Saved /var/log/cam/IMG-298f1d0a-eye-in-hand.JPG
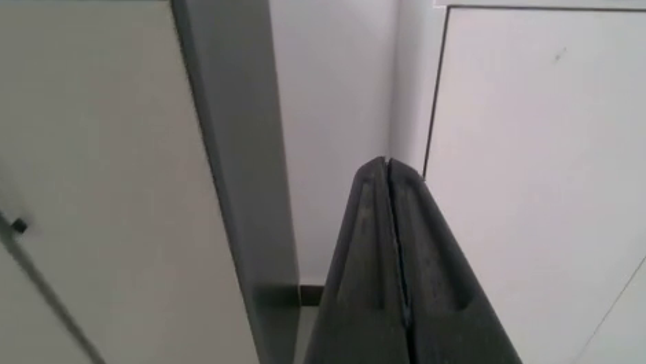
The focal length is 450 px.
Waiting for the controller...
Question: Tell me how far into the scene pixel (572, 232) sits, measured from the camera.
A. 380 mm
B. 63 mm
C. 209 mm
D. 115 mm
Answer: A

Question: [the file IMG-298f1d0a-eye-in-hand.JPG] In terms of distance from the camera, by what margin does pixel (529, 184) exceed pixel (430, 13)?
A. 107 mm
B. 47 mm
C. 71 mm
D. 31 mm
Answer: C

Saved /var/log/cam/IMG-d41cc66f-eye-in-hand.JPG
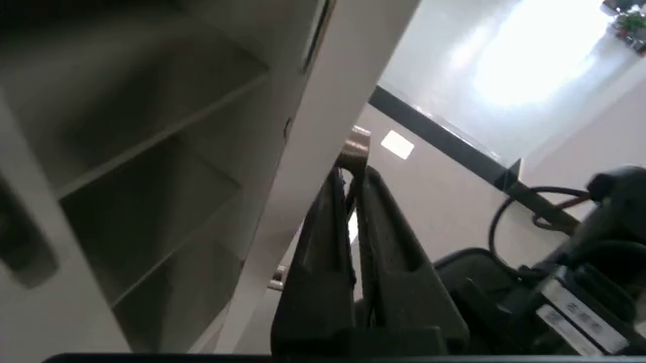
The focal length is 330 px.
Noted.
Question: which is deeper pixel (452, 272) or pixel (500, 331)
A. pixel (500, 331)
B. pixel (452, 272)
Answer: B

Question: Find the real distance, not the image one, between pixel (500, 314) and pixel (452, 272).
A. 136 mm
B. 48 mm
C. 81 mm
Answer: C

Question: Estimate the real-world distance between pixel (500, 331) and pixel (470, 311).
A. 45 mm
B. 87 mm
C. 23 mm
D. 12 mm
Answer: C

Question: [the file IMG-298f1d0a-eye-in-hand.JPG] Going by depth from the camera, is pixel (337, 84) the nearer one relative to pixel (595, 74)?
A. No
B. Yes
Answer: A

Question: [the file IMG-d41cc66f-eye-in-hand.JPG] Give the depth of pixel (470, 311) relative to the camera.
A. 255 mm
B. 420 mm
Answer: A

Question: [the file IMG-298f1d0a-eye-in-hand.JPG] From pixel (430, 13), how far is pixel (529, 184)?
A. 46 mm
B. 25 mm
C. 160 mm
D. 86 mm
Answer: C

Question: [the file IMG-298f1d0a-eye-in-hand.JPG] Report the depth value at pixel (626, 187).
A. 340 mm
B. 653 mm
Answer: A

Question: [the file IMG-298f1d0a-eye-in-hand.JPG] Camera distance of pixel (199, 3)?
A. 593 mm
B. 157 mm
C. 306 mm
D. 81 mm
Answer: C

